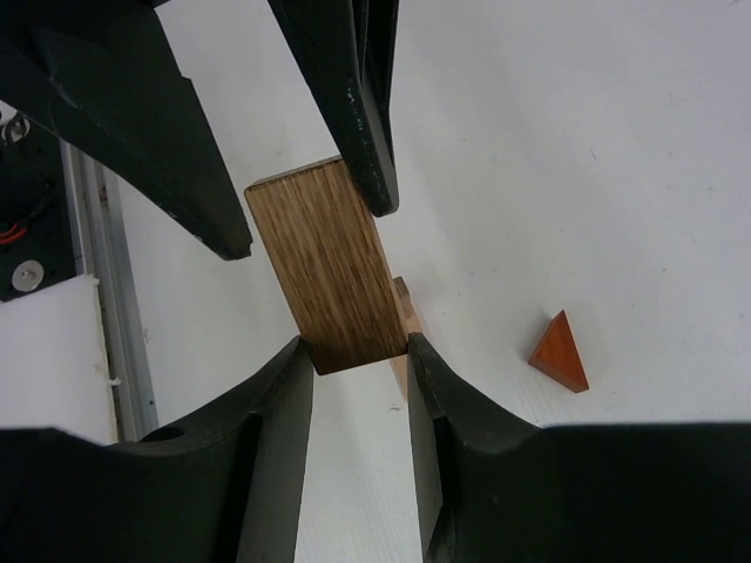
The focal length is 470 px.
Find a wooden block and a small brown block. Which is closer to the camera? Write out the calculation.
Wooden block: pixel (313, 222), depth: about 12.7 cm
Small brown block: pixel (554, 357), depth: about 32.6 cm
Comparison: 12.7 < 32.6
Closer: wooden block
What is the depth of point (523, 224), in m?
0.39
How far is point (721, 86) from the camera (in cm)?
41.6
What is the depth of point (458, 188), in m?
0.41
